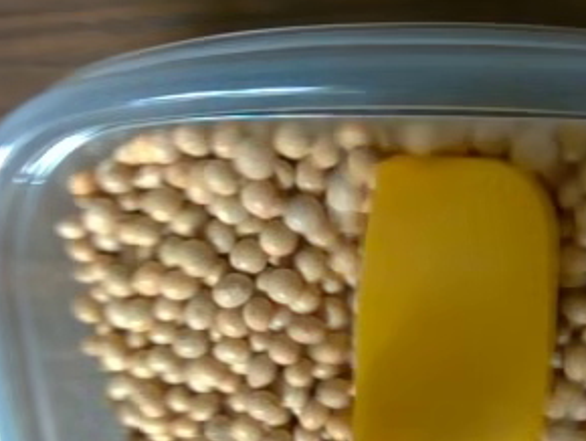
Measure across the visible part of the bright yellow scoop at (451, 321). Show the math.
True span ≈ 3.3 cm
Opposite edges: (356, 316), (552, 328)
Span in the image = √((552 − 356)² + (328 − 316)²) = 196 px
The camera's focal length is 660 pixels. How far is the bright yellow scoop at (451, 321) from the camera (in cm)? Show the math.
Depth = focal length × true span / span in the image = 660 × 3.3 / 196 = 11.1 cm
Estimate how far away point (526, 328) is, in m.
0.111
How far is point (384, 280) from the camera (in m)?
0.112
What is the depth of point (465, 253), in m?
0.110
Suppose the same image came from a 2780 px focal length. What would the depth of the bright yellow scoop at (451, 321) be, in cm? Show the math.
Depth = focal length × true span / span in the image = 2780 × 3.3 / 196 = 46.8 cm
